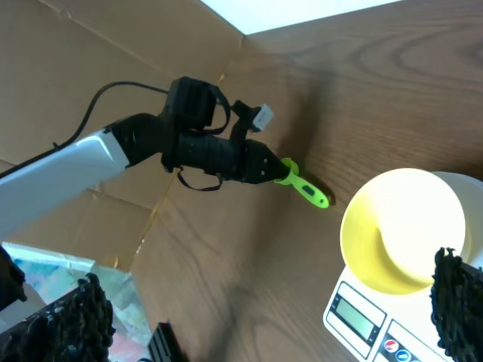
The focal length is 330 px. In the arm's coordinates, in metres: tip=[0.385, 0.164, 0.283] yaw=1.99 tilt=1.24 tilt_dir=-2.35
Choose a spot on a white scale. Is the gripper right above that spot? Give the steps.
White scale: pixel (378, 323)
Spot straight below the gripper: right of the picture
Gap right in the picture ≈ -0.108 m
Gap up in the picture ≈ 0.058 m
Picture right, in the arm's axes = (cos(yaw), sin(yaw)) = (cos(1.99), sin(1.99)) = (-0.407, 0.913)
Picture up, in the arm's axes = (-sin(yaw), cos(yaw)) = (-0.913, -0.407)
Move = gap right · picture right + gap up · picture up = -0.108 · (-0.407, 0.913) + 0.058 · (-0.913, -0.407) = (-0.009, -0.122) m
New position = tip + move = (0.385, 0.164) + (-0.009, -0.122) = (0.376, 0.042) m
Length of the move = √((-0.009)² + (-0.122)²) = 0.122 m
Lined up (within 0.02 m)? 0.122 ≥ 0.02, so no
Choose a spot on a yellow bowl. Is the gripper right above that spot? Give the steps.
Yellow bowl: pixel (404, 221)
Spot straight below the gripper: right of the picture
Gap right in the picture ≈ -0.041 m
Gap up in the picture ≈ 0.140 m
Picture right, in the arm's axes = (cos(yaw), sin(yaw)) = (cos(1.99), sin(1.99)) = (-0.407, 0.913)
Picture up, in the arm's axes = (-sin(yaw), cos(yaw)) = (-0.913, -0.407)
Move = gap right · picture right + gap up · picture up = -0.041 · (-0.407, 0.913) + 0.140 · (-0.913, -0.407) = (-0.111, -0.094) m
New position = tip + move = (0.385, 0.164) + (-0.111, -0.094) = (0.274, 0.070) m
Length of the move = √((-0.111)² + (-0.094)²) = 0.145 m
Lined up (within 0.02 m)? 0.145 ≥ 0.02, so no
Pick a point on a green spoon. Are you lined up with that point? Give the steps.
Green spoon: pixel (314, 195)
Spot straight below the gripper: right of the picture
Gap right in the picture ≈ -0.170 m
Gap up in the picture ≈ 0.252 m
Picture right, in the arm's axes = (cos(yaw), sin(yaw)) = (cos(1.99), sin(1.99)) = (-0.407, 0.913)
Picture up, in the arm's axes = (-sin(yaw), cos(yaw)) = (-0.913, -0.407)
Move = gap right · picture right + gap up · picture up = -0.170 · (-0.407, 0.913) + 0.252 · (-0.913, -0.407) = (-0.161, -0.258) m
New position = tip + move = (0.385, 0.164) + (-0.161, -0.258) = (0.224, -0.094) m
Length of the move = √((-0.161)² + (-0.258)²) = 0.304 m
Lined up (within 0.02 m)? 0.304 ≥ 0.02, so no
